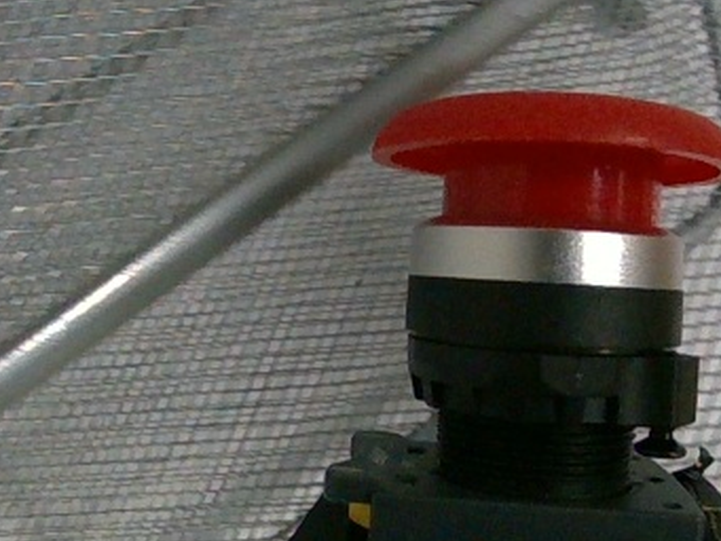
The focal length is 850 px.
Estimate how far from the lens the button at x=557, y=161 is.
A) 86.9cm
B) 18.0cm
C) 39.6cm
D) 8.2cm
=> D) 8.2cm
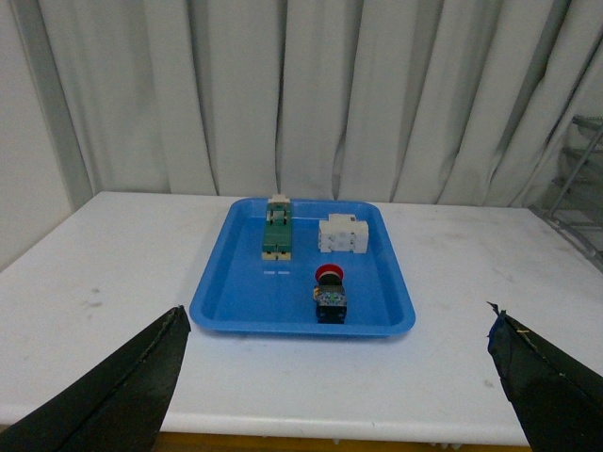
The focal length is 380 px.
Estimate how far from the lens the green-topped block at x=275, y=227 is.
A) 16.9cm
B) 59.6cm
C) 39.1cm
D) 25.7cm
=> B) 59.6cm
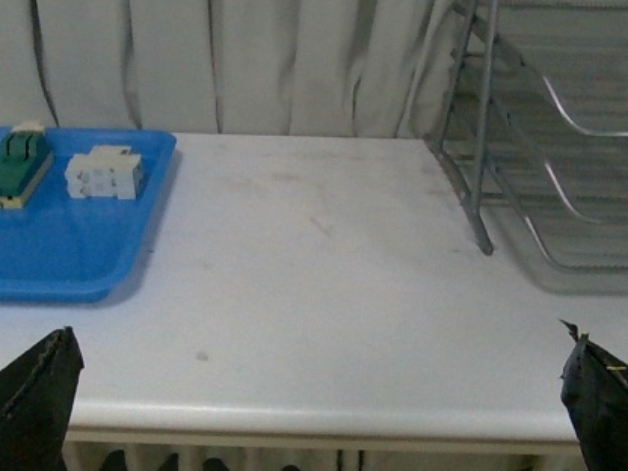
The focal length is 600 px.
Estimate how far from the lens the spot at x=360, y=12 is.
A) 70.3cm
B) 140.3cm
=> A) 70.3cm
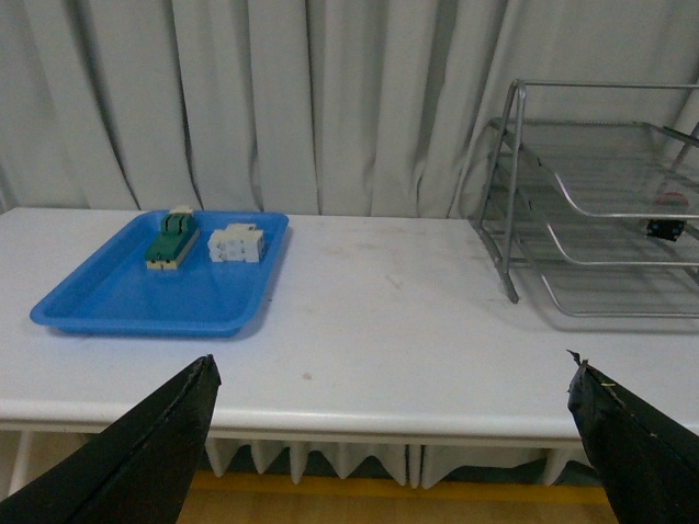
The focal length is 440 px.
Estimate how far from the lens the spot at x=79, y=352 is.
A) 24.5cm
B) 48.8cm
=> B) 48.8cm
